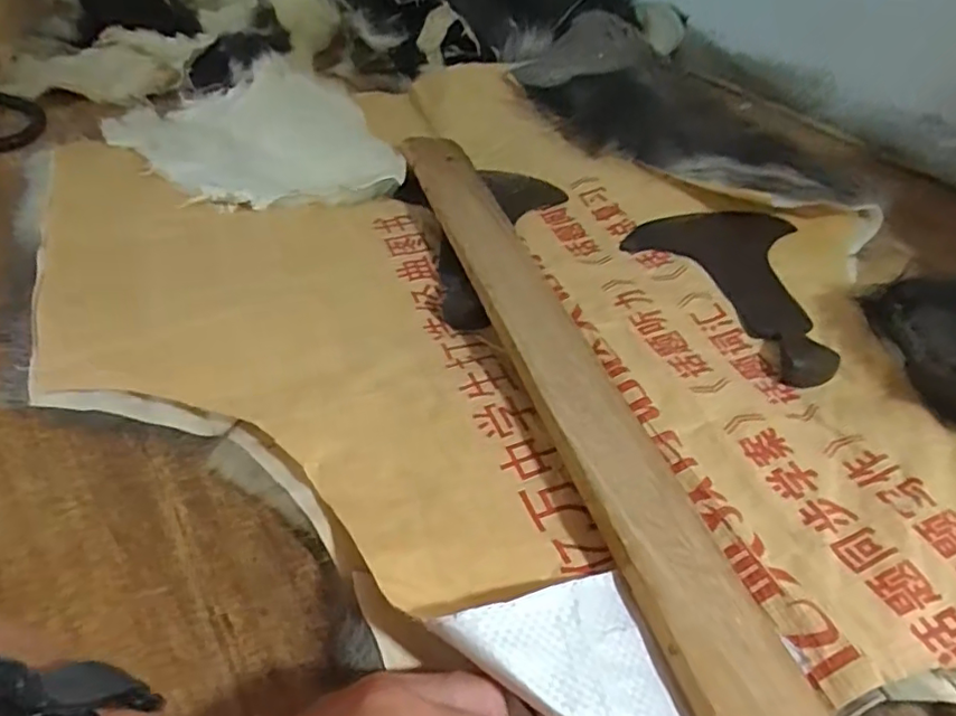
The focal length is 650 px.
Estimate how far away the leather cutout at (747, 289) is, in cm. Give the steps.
Endpoints: (647, 222), (834, 376)
Real span ≈ 15.7 cm
Apparent span = sqrt((834 - 647)^2 + (376 - 222)^2) = 242 px
Distance = focal length * real span / apparent span = 650 * 15.7 / 242 = 42.2 cm
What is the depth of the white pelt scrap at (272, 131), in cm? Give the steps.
Endpoints: (105, 141), (367, 124)
Real span ≈ 20.3 cm
Apparent span = sqrt((367 - 105)^2 + (141 - 124)^2) = 263 px
Distance = focal length * real span / apparent span = 650 * 20.3 / 263 = 50.2 cm
